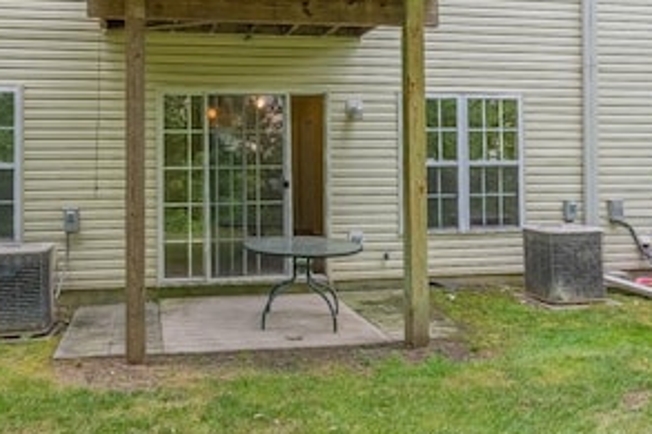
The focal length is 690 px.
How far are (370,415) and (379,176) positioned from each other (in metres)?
3.96

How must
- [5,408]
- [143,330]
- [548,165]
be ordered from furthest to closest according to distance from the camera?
[548,165] → [143,330] → [5,408]

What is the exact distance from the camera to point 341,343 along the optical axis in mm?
5854

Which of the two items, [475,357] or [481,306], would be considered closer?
[475,357]

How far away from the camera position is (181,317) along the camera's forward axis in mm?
6596

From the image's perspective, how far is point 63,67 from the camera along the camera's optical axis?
6869mm

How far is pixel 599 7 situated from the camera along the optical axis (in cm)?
854

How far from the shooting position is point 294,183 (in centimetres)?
868

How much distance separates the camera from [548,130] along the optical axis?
853cm

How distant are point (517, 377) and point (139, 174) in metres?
3.10

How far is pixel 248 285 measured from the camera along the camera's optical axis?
7667 mm

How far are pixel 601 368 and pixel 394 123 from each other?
140 inches

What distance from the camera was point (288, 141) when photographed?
763 centimetres

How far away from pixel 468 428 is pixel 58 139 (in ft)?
16.1

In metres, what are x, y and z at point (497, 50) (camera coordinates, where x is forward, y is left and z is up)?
(8.26, -2.01, 2.01)

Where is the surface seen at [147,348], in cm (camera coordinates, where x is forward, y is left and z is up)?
(562, 146, -105)

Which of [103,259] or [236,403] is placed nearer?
[236,403]

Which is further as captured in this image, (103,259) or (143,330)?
(103,259)

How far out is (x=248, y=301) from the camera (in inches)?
287

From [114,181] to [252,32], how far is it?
2185 mm

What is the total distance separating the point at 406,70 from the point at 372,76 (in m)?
2.25

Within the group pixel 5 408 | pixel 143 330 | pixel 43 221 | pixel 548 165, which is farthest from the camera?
pixel 548 165

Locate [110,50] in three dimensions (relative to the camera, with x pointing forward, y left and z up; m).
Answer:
(6.98, 2.31, 1.78)
